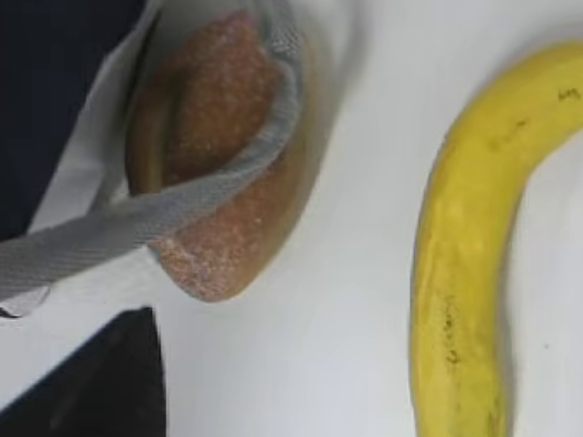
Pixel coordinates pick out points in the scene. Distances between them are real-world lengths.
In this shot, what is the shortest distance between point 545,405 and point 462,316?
2.51 inches

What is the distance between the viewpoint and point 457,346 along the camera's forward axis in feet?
1.051

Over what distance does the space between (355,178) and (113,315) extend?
133 millimetres

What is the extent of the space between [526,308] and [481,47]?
0.111 meters

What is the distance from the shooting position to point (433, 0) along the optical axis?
35.0 cm

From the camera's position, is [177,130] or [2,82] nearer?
[2,82]

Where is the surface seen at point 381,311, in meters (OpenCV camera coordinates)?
(0.039, 0.041, 0.368)

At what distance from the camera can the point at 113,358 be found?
0.342ft

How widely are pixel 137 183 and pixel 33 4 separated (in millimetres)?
126

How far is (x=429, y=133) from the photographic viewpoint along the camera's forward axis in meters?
0.354

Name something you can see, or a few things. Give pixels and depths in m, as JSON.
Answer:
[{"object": "bread", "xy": [241, 235], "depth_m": 0.326}, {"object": "banana", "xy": [478, 275], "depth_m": 0.317}, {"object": "grey strap", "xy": [90, 230], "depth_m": 0.260}]

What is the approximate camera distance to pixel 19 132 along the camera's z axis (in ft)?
0.757

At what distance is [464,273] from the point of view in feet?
1.041

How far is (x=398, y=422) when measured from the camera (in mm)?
369

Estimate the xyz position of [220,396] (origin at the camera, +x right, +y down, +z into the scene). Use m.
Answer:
(-0.032, 0.081, 0.395)

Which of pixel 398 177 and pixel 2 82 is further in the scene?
pixel 398 177

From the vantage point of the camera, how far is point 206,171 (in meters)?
0.322
